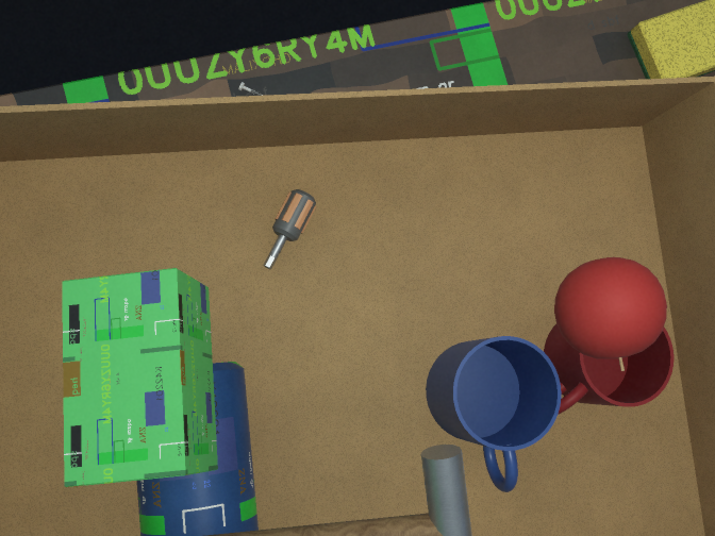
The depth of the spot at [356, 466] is 65.8 centimetres.
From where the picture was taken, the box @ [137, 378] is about 49.5 centimetres away.
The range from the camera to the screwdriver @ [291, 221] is 65.3 centimetres.
